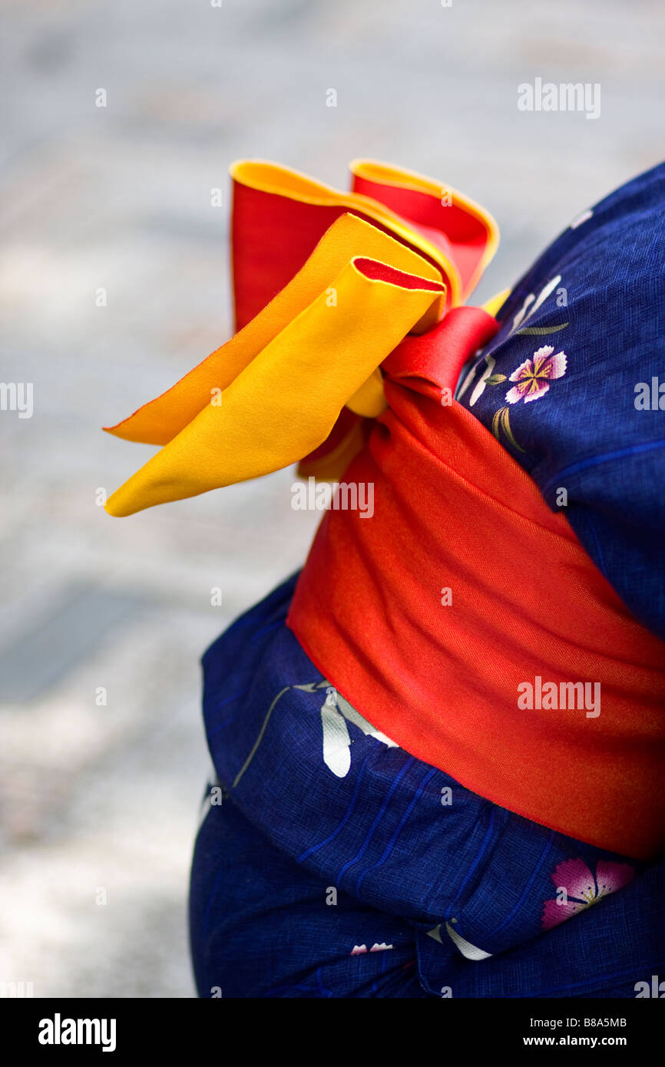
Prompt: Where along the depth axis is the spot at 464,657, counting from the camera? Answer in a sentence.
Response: The spot at 464,657 is at a depth of 950 millimeters.

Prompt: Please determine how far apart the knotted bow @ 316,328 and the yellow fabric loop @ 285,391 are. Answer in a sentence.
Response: The estimated distance from the yellow fabric loop @ 285,391 to the knotted bow @ 316,328 is 40 millimeters.

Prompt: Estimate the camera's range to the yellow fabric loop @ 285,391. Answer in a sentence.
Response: The range from the camera to the yellow fabric loop @ 285,391 is 931 millimeters.

